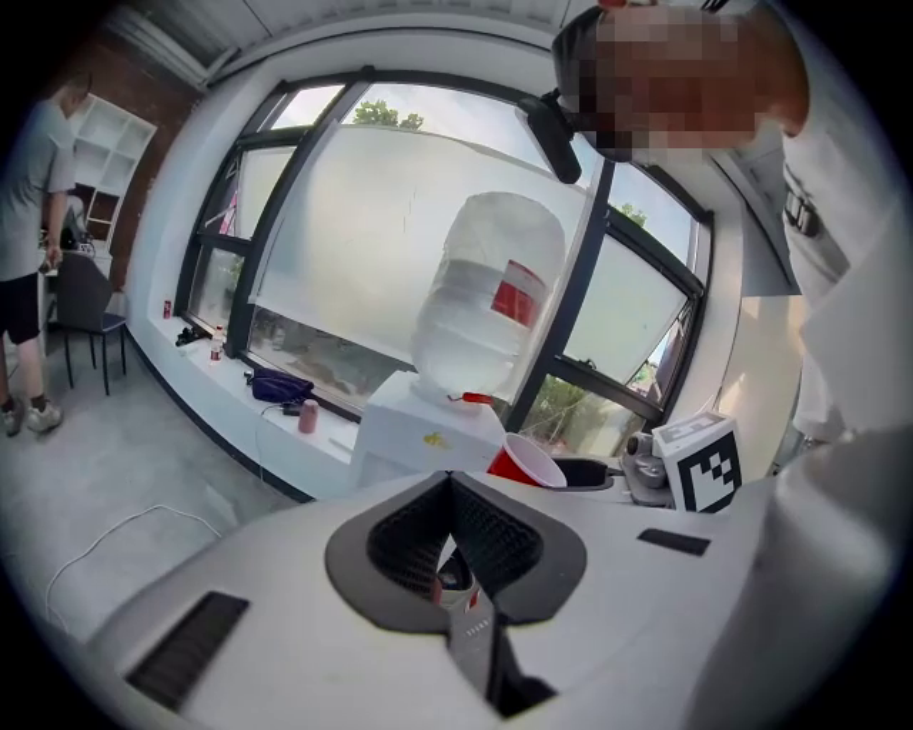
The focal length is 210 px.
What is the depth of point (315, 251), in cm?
98.4
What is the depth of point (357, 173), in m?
0.91
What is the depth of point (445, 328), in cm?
38.3
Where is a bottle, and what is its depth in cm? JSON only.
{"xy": [505, 247], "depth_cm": 35.5}
